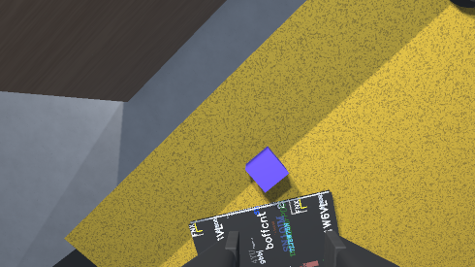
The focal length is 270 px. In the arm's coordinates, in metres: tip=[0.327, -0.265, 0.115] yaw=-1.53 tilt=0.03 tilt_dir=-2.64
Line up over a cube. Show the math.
Cube: at (266, 169)
Where the gripper would land: (264, 165)
Gap right in the image ≈ 0.002 m
Gap up in the image ≈ -0.004 m
Image right, in the arm's axes = (cos(yaw), sin(yaw)) = (cos(-1.53), sin(-1.53)) = (0.041, -0.999)
Image up, in the arm's axes = (-sin(yaw), cos(yaw)) = (0.999, 0.041)
Move = gap right × image right + gap up × image up = 0.002 × (0.041, -0.999) + (-0.004) × (0.999, 0.041) = (-0.004, -0.002) m
New position = tip + move = (0.327, -0.265) + (-0.004, -0.002) = (0.323, -0.267) m
Distance to move = √((-0.004)² + (-0.002)²) = 0.004 m
Already lined up (within 0.02 m)? 0.004 < 0.02, so yes
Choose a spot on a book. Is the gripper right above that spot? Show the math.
Book: at (275, 237)
Where the gripper would land: (264, 165)
Gap right in the image ≈ 0.017 m
Gap up in the image ≈ -0.107 m
Image right, in the arm's axes = (cos(yaw), sin(yaw)) = (cos(-1.53), sin(-1.53)) = (0.041, -0.999)
Image up, in the arm's axes = (-sin(yaw), cos(yaw)) = (0.999, 0.041)
Move = gap right × image right + gap up × image up = 0.017 × (0.041, -0.999) + (-0.107) × (0.999, 0.041) = (-0.106, -0.021) m
New position = tip + move = (0.327, -0.265) + (-0.106, -0.021) = (0.221, -0.286) m
Distance to move = √((-0.106)² + (-0.021)²) = 0.108 m
Lined up (within 0.02 m)? 0.108 ≥ 0.02, so no
